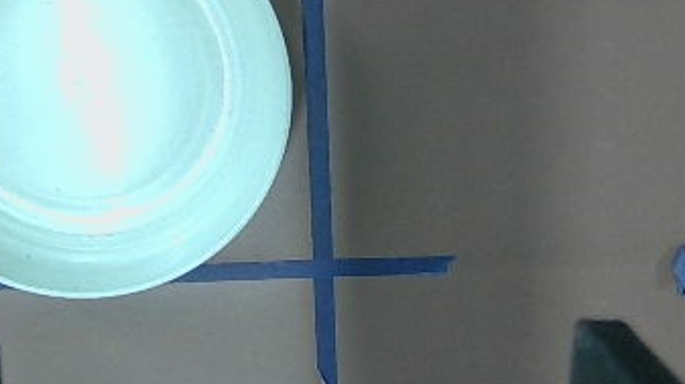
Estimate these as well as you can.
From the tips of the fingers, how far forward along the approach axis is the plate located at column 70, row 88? 278 mm
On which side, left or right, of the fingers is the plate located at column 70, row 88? left
